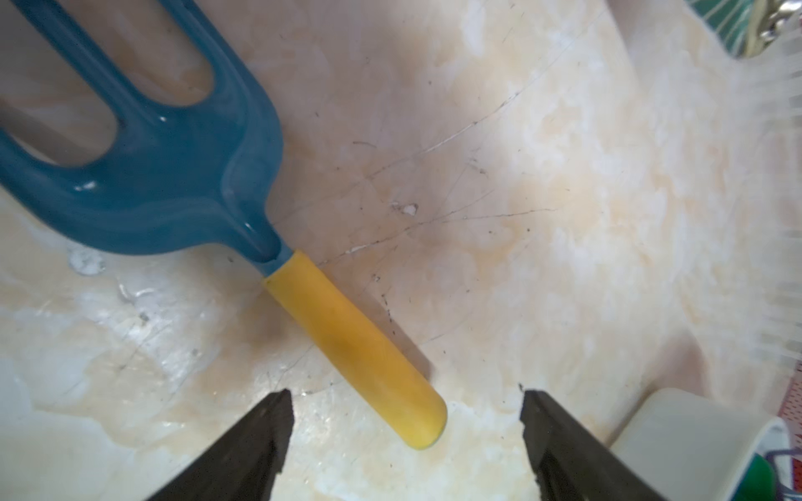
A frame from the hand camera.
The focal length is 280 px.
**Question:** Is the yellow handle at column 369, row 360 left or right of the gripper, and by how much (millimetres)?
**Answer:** Left 15 mm

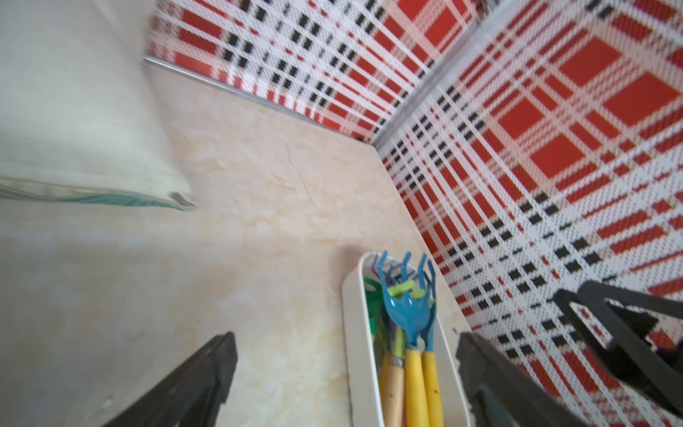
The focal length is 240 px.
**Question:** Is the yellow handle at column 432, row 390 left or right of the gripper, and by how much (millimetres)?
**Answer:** Right 109 mm

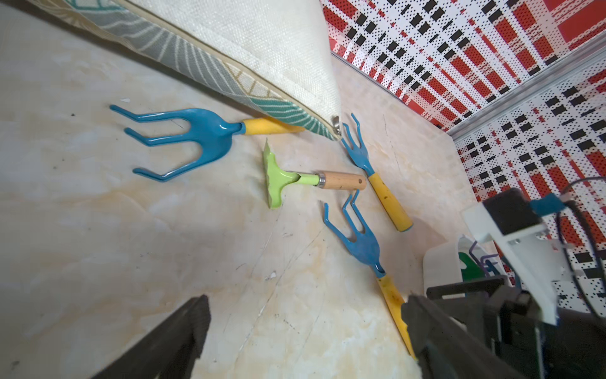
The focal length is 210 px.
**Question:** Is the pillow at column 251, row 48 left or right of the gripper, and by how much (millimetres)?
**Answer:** Left 44 mm

